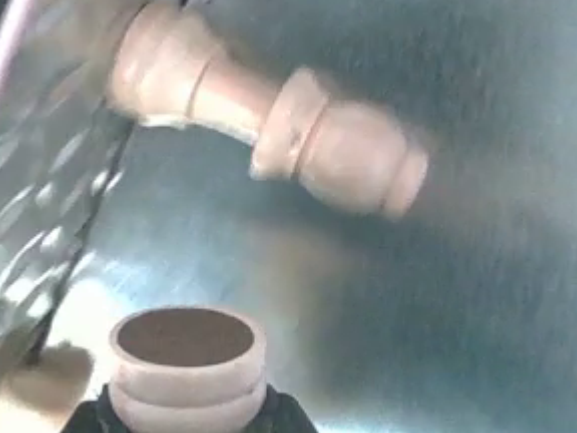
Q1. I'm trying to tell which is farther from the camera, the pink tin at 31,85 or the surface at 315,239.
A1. The surface at 315,239 is farther.

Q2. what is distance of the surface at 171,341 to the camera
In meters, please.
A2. Estimated at 0.086 meters.

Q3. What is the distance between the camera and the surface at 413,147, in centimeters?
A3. I'd estimate 11.4 centimeters.

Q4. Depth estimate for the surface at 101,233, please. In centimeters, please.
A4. It's roughly 12.4 centimeters from the lens.

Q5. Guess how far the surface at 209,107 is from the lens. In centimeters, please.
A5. Close to 10.4 centimeters.

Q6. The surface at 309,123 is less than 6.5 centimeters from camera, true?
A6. no

